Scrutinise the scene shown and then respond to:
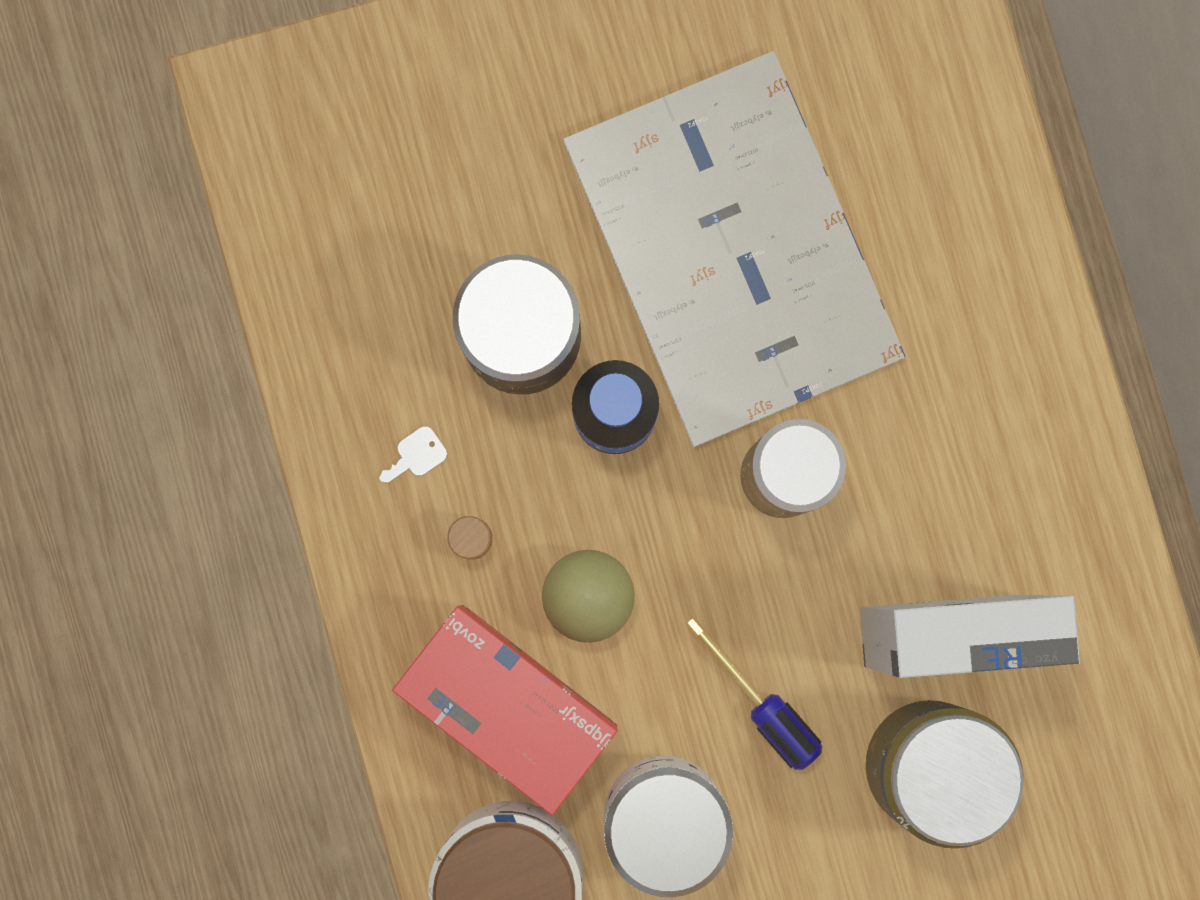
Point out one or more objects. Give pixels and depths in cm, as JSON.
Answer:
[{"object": "jar", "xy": [944, 773], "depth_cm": 139.4}, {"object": "can", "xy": [518, 324], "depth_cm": 142.3}]

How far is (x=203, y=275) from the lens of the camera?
2.219 m

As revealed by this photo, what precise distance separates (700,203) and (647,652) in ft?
0.920

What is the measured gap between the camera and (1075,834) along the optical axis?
1516 mm

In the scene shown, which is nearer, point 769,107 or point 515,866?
point 515,866

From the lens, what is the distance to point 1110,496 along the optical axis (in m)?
1.528

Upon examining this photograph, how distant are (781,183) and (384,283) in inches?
10.04

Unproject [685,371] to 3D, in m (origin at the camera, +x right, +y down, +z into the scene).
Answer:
(0.053, -0.049, 1.519)

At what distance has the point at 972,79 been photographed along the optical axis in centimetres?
154.2

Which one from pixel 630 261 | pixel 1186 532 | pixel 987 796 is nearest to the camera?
pixel 987 796

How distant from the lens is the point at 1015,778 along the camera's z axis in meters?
1.394

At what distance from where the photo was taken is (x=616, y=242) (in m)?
1.523

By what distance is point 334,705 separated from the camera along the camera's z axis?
86.51 inches

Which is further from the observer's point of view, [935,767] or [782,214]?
[782,214]

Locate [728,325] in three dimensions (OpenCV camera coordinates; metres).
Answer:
(0.079, -0.077, 1.521)

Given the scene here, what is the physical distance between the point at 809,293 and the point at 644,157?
0.436ft

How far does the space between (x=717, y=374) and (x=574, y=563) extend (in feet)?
0.493

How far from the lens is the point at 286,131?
154.1 centimetres
